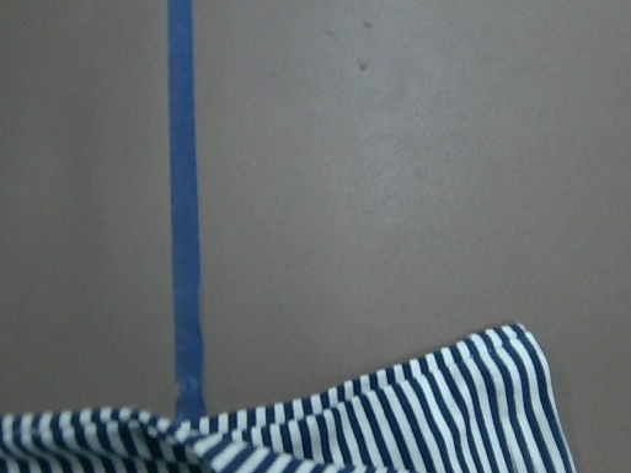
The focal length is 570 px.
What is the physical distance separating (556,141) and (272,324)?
0.455 feet

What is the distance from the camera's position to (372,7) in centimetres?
24.5

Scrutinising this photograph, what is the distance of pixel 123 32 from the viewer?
0.228m

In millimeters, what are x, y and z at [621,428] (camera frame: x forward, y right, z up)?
(201, 107, -67)

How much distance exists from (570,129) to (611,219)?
41mm

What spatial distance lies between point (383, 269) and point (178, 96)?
4.08 inches

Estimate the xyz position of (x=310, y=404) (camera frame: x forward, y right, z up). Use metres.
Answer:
(0.189, -0.002, -0.056)

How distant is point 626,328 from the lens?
21.3 cm

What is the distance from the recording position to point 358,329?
0.654 feet

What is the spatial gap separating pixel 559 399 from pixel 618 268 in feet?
0.191

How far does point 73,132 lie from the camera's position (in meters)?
0.212

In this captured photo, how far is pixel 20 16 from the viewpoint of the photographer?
0.737ft

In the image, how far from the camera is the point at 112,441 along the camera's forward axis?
173 millimetres

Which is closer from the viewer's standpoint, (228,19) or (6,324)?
(6,324)

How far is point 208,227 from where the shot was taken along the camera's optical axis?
0.205m

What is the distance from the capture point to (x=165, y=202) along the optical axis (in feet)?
0.678

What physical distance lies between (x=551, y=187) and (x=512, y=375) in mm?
79

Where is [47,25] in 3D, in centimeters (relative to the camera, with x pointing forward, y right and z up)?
(22.5, -10.7, 8.4)

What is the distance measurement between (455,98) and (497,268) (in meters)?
0.073

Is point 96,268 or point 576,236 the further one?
point 576,236

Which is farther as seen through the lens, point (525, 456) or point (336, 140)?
point (336, 140)
